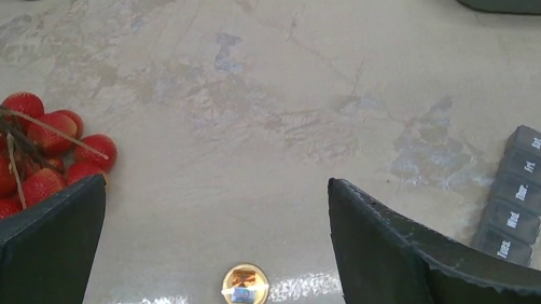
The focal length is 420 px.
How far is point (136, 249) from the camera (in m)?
0.365
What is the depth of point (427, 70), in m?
0.459
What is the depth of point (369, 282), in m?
0.104
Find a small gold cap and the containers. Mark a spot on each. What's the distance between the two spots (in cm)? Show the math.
Small gold cap: pixel (244, 286), depth ≈ 33.5 cm
Containers: pixel (523, 195), depth ≈ 35.8 cm
Difference across the image ≈ 25.0 cm
Depth difference = 35.8 − 33.5 = 2.3 cm
Distance = √(difference across the image² + depth difference²) = √(25.0² + 2.3²) = 25.1 cm
